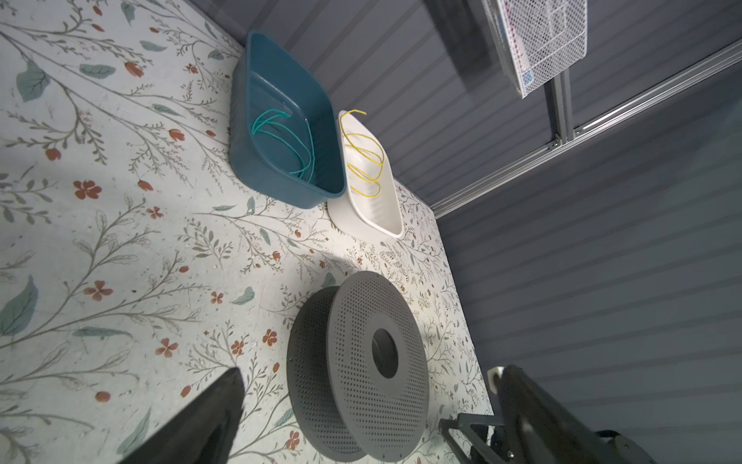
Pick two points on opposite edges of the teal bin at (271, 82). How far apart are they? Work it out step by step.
Physical size ≈ 24.9 cm
Opposite edges: (272, 40), (291, 204)
Size in pixels = √((291 − 272)² + (204 − 40)²) = 165 px
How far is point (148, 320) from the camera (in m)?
0.209
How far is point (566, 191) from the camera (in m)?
0.768
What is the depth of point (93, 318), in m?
0.186
